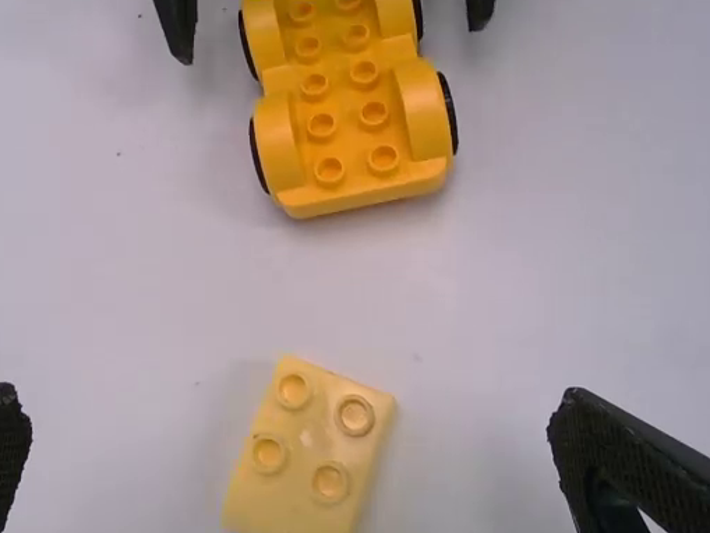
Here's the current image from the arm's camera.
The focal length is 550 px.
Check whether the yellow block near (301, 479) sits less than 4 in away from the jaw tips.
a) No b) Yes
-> b)
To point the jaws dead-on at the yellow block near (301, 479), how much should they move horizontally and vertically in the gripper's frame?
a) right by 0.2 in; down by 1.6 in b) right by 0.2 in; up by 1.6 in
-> a)
